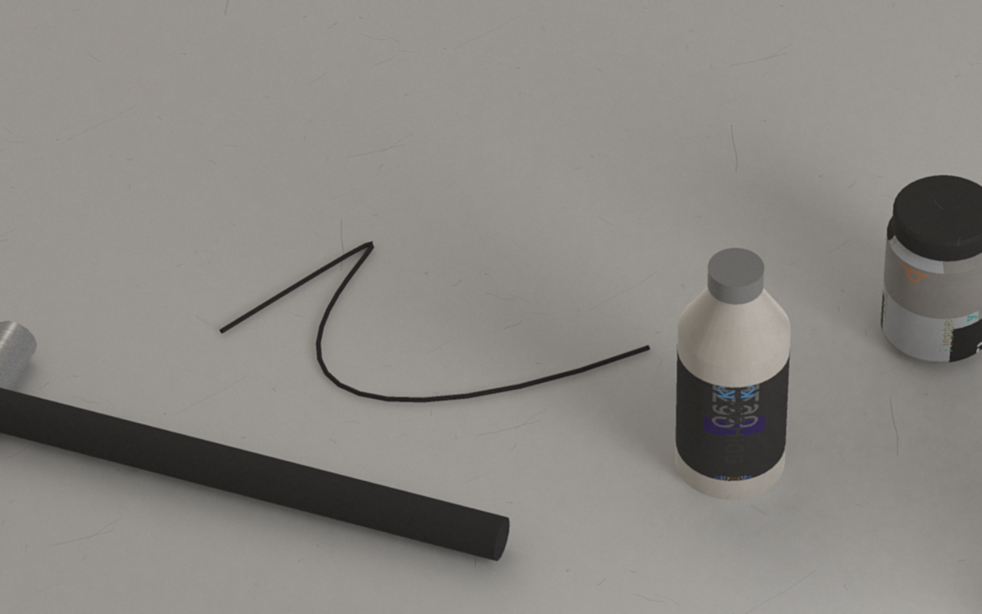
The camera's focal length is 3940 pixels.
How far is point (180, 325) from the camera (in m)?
2.275
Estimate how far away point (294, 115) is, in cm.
240.5
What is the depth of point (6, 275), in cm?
230.8
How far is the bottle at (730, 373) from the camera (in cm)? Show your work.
Physical size ~ 6.0 cm
Endpoints: (677, 372), (788, 375)
Size in the image = sqrt((788 - 677)**2 + (375 - 372)**2) = 111 px
Distance = focal length * physical size / size in the image = 3940 * 6.0 / 111 = 213.0 cm
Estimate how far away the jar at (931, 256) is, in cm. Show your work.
Physical size ~ 10.7 cm
Endpoints: (931, 176), (931, 362)
Size in the image = 362 - 176 = 186 px
Distance = focal length * physical size / size in the image = 3940 * 10.7 / 186 = 226.7 cm
